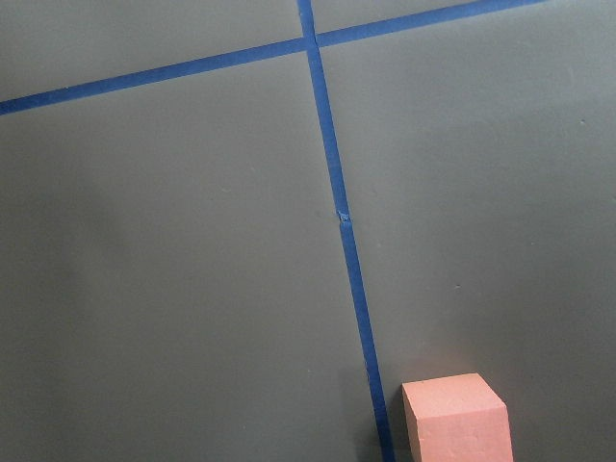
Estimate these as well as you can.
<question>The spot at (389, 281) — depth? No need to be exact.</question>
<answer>0.35 metres.</answer>
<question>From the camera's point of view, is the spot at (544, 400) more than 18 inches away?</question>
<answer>Nope.</answer>
